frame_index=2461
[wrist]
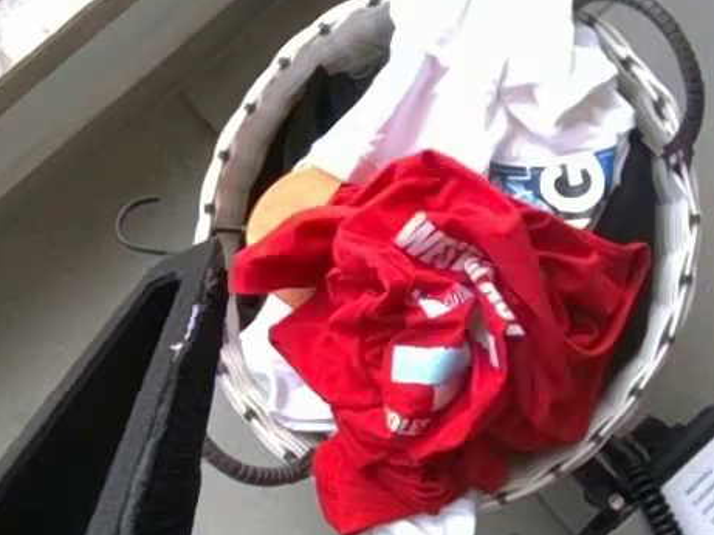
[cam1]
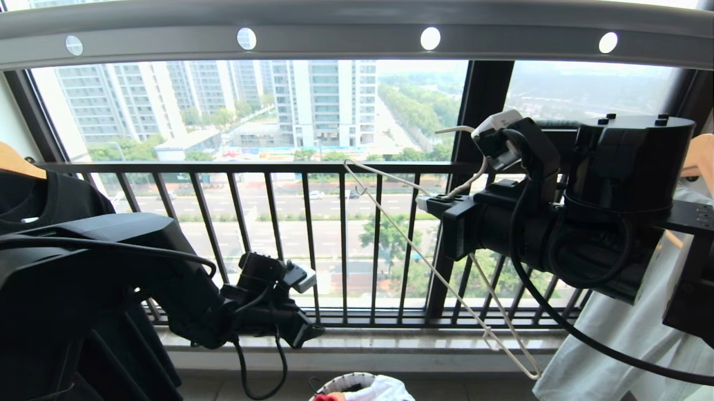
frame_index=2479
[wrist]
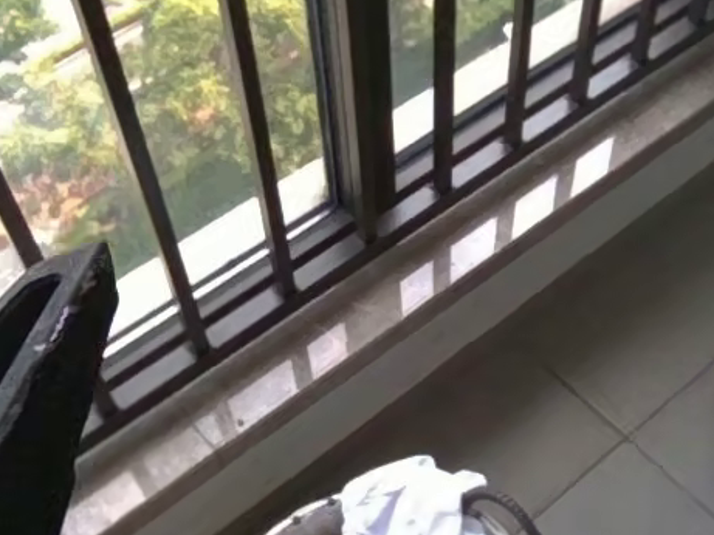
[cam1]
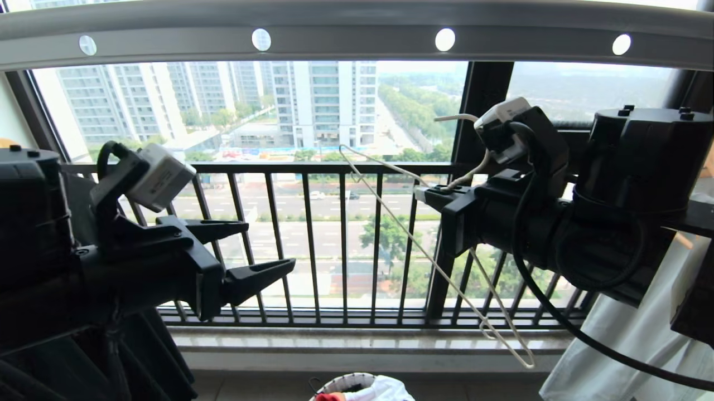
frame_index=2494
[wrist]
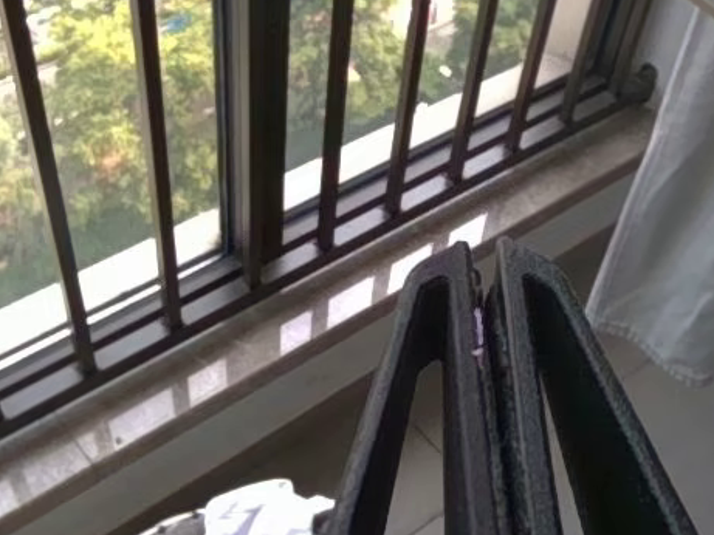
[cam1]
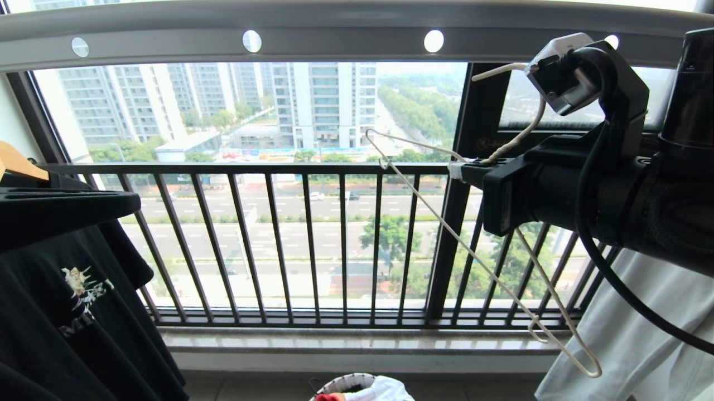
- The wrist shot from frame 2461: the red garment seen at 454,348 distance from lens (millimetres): 621
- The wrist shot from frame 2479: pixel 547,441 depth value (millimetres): 1473
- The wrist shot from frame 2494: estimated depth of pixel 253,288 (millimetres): 1426
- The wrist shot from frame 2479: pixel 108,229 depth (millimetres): 1047
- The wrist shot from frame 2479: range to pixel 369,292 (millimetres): 1327
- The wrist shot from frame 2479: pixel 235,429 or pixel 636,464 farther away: pixel 636,464
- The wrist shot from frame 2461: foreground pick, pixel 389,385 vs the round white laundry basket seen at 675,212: pixel 389,385
